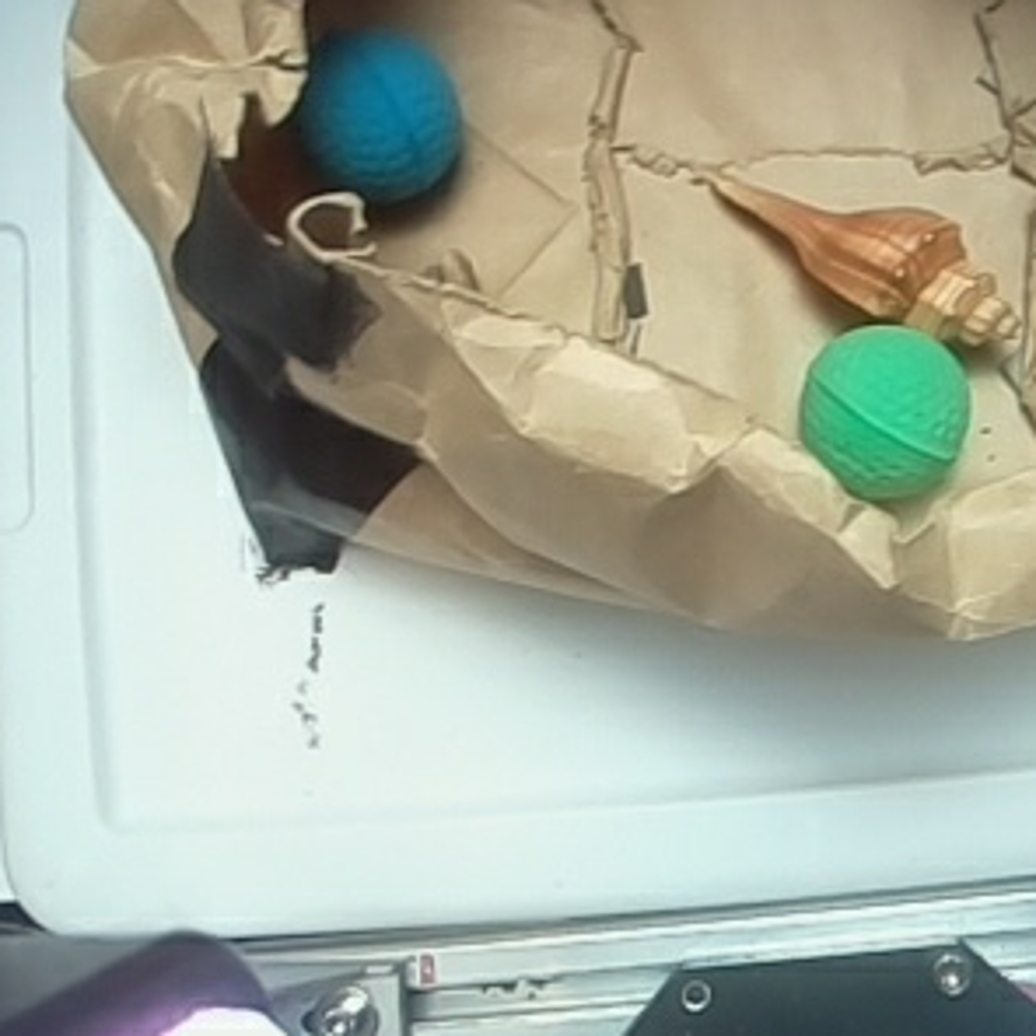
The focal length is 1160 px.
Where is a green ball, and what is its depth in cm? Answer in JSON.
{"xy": [883, 390], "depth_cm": 25.9}
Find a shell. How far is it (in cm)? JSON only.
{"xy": [894, 264], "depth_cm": 27.1}
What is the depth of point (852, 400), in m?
0.26
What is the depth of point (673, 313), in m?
0.29
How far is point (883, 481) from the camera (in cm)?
26.1
